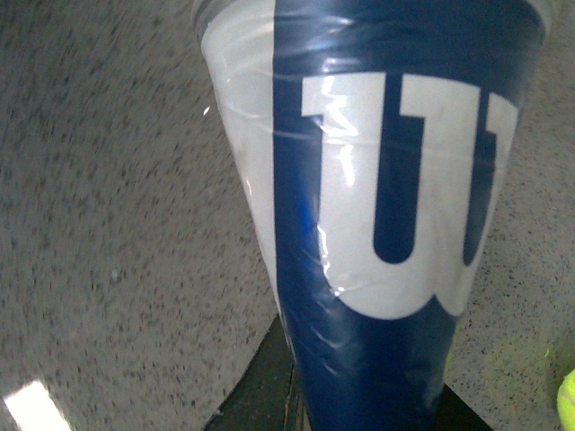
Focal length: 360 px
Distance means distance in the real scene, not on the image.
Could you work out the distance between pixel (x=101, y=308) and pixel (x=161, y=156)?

approx. 83 millimetres

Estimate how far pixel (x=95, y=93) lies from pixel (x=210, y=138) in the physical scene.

approx. 62 millimetres

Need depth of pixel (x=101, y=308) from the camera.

approx. 177 millimetres

